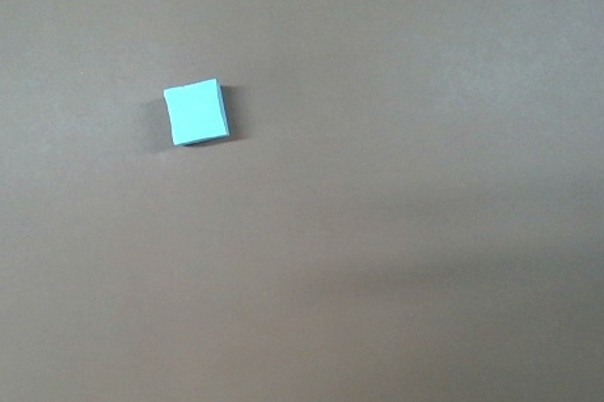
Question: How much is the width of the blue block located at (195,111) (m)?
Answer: 0.059 m

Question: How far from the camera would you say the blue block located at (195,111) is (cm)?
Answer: 54.0 cm

